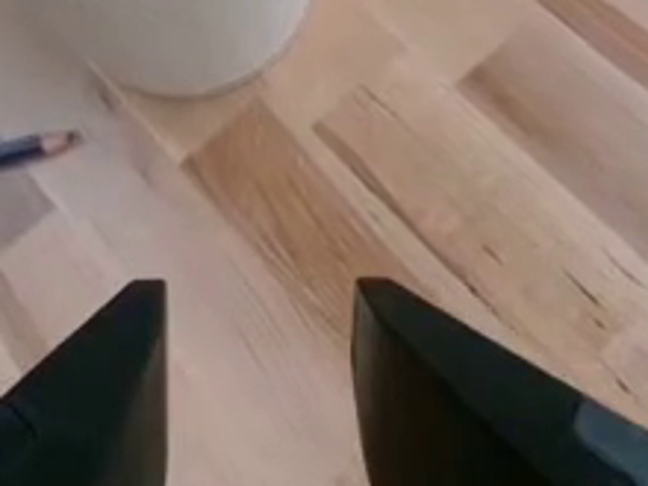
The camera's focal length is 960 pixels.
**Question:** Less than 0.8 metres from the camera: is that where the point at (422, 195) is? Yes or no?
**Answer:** yes

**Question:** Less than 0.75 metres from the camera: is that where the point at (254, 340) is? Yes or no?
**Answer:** yes

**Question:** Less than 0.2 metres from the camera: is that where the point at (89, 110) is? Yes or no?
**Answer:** no

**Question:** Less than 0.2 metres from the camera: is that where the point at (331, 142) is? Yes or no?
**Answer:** no

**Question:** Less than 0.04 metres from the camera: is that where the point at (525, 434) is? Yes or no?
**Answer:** no

